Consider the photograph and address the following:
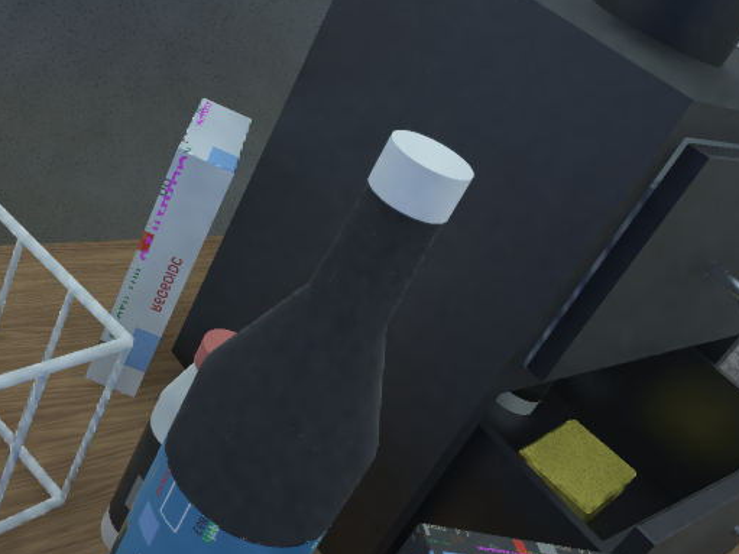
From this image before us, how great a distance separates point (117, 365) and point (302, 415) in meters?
0.16

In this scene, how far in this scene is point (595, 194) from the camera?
0.43m

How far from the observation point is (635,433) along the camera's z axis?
0.79 meters

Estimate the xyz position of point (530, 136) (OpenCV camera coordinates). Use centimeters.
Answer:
(7.7, -6.8, 44.7)

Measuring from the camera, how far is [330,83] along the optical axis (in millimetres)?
531

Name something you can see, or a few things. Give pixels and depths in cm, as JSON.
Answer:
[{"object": "sponge", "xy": [579, 469], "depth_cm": 67.2}, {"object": "bottle", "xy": [275, 427], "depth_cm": 31.1}]

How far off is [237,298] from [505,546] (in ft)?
0.92

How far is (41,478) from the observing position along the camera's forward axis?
1.603 ft

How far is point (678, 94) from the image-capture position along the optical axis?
0.40 m

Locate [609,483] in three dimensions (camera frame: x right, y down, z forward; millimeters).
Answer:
(173, 151, 676)

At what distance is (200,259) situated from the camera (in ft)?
2.53

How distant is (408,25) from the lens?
0.49 metres

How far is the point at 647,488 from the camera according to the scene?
76.9 centimetres
